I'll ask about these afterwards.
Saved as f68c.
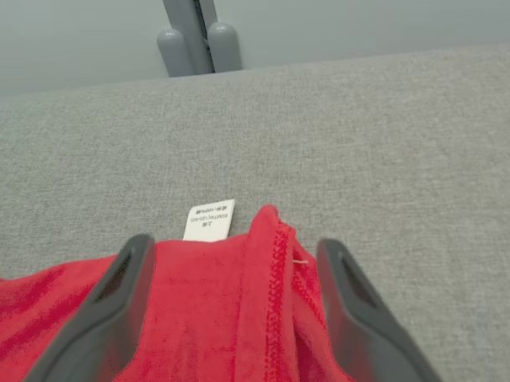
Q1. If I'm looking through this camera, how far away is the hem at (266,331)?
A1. Roughly 0.159 m.

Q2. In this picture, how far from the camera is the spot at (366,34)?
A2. Roughly 0.549 m.

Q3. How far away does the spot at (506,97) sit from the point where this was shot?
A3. Roughly 0.244 m.

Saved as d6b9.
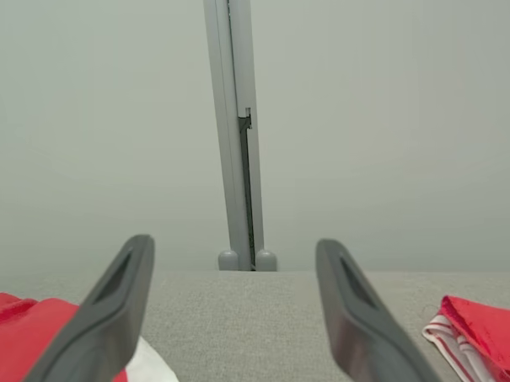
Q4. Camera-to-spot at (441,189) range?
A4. Roughly 0.663 m.

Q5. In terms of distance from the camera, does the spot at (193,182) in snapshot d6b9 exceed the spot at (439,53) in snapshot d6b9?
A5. Yes.

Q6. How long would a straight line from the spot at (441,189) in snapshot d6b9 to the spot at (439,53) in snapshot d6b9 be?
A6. Roughly 0.205 m.

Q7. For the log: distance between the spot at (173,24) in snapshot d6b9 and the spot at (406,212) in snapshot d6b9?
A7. Roughly 0.471 m.

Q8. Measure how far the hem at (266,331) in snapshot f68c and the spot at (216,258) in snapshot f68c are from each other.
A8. Roughly 0.044 m.

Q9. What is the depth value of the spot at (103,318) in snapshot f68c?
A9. Roughly 0.077 m.

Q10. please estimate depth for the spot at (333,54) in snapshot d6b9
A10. Roughly 0.619 m.

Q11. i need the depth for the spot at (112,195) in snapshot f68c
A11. Roughly 0.228 m.

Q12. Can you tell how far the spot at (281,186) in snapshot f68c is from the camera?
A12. Roughly 0.216 m.

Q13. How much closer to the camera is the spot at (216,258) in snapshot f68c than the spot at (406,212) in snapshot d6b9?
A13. 0.496 m.

